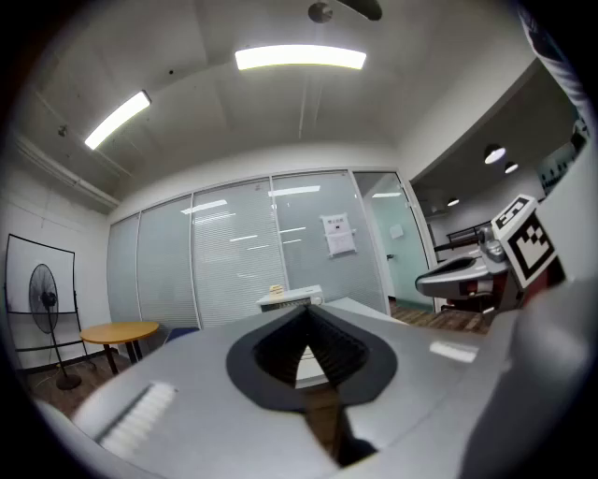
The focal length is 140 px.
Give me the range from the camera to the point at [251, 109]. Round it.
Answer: About 1.7 metres
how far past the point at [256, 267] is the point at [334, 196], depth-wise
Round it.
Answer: About 0.3 metres
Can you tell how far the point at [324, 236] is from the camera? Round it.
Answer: About 1.6 metres
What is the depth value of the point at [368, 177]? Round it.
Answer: About 1.9 metres
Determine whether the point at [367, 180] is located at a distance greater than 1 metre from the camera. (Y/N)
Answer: Y
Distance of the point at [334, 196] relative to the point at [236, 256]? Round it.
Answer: About 1.3 metres
